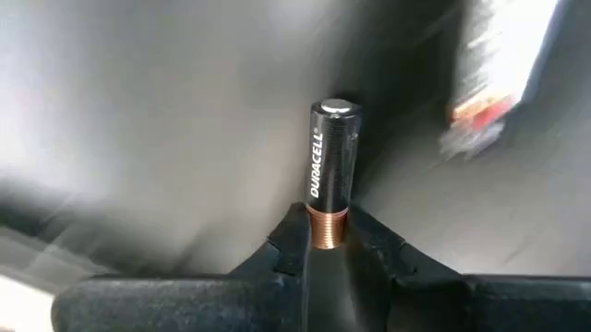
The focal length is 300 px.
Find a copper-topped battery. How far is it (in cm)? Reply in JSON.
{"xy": [335, 114], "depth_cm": 8.0}
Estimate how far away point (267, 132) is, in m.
0.102
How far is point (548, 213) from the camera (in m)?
0.101
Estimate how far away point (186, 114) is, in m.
0.103
